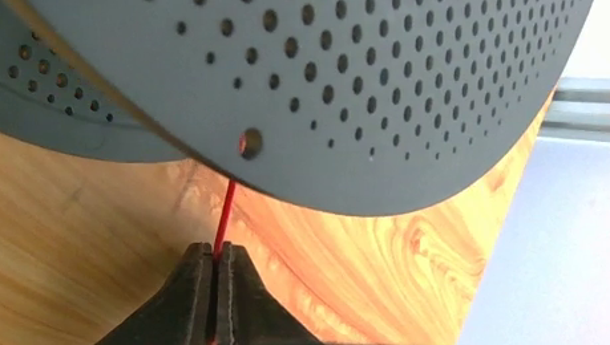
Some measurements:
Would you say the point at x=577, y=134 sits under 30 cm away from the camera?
No
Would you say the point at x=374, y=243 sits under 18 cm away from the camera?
No
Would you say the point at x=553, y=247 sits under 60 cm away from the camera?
Yes
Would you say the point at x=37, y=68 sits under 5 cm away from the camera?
No
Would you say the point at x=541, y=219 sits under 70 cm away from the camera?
Yes
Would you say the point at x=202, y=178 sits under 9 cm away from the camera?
No
